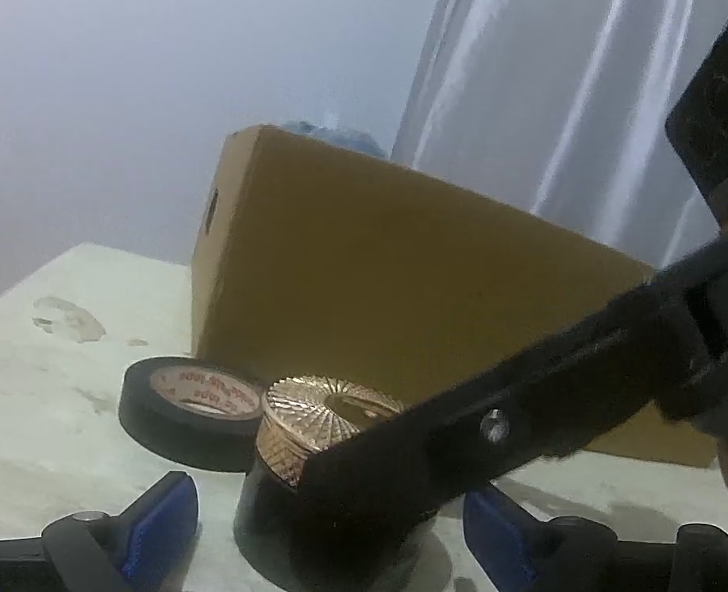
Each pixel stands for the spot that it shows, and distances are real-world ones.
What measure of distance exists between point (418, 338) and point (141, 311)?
0.159 metres

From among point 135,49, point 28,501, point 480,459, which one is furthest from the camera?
point 135,49

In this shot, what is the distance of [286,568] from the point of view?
0.117 m

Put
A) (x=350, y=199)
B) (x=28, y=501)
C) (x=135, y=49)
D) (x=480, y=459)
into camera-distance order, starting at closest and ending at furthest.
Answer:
(x=480, y=459), (x=28, y=501), (x=350, y=199), (x=135, y=49)

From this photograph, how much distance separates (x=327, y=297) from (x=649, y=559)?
18.4 centimetres

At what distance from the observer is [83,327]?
26.4 centimetres

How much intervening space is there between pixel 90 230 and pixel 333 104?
25.35 inches

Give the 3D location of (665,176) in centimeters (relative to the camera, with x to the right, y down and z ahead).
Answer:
(34.3, -14.2, 61.6)

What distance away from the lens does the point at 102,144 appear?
1246 millimetres

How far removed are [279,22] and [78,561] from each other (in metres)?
1.387

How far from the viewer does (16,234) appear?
1.236m

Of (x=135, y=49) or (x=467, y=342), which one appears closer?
(x=467, y=342)

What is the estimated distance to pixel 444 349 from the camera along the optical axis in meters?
0.268

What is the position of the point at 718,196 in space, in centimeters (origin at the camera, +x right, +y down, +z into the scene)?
(10.5, -3.2, 15.4)

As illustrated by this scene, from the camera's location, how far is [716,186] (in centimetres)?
15.4

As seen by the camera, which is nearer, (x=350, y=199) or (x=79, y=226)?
(x=350, y=199)

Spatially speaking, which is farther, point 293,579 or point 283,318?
point 283,318

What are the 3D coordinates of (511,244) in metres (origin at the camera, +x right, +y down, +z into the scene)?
(0.065, -0.024, 0.261)

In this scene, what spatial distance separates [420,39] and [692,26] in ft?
2.927

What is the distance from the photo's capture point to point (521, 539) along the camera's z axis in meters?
0.096

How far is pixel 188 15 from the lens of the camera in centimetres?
121.1

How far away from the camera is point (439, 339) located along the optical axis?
0.265 m

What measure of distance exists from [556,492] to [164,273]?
0.309 metres
